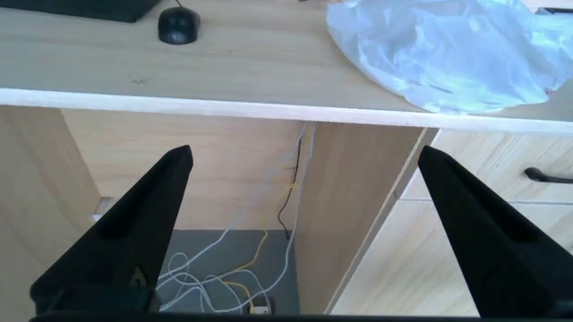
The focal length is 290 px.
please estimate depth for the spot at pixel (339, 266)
Approx. 700 mm.
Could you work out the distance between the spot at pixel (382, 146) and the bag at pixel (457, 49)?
Approx. 220 mm.
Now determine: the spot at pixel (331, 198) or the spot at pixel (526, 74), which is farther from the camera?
The spot at pixel (331, 198).
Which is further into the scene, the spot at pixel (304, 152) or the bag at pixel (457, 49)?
The spot at pixel (304, 152).
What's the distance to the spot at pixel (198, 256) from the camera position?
Approx. 1206 mm.
